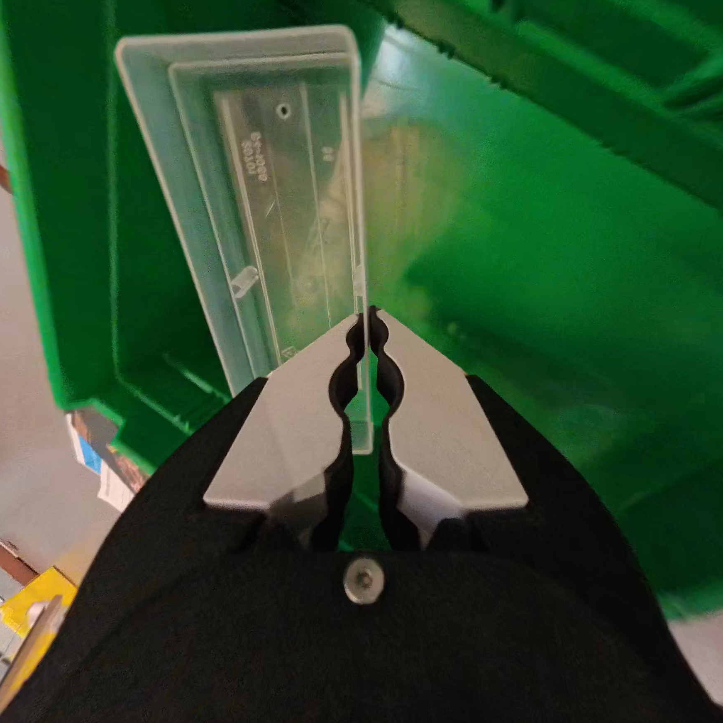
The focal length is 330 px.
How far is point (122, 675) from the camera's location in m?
0.043

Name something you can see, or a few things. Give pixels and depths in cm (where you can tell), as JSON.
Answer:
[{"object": "clear drawer", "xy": [253, 191]}, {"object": "green bin", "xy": [572, 294], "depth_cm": 14.6}]

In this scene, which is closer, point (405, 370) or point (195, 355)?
point (405, 370)

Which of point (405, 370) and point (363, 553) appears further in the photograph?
point (405, 370)

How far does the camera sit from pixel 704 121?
73mm

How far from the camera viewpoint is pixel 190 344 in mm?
208

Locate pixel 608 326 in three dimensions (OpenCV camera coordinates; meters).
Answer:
(0.111, -0.016, 0.147)

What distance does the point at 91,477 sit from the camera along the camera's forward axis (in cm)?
48.3

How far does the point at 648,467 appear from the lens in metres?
0.171

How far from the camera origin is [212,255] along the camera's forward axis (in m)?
0.128

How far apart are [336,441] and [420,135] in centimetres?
13.5

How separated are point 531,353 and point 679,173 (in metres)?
0.086

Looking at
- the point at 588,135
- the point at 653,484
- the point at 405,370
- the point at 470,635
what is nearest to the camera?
the point at 470,635

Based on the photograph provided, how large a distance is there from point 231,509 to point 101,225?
122mm

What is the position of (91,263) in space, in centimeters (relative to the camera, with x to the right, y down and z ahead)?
(-10.5, -3.9, 13.1)

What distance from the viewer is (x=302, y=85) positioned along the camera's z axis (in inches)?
4.21

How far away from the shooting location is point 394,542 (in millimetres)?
180

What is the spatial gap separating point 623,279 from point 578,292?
0.016 m
